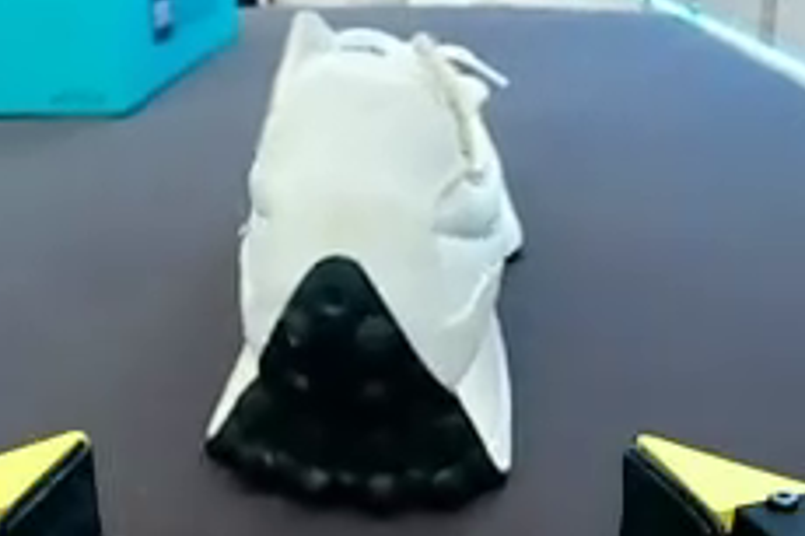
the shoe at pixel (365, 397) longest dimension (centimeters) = 13
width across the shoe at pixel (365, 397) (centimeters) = 7
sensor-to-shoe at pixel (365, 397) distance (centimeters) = 18
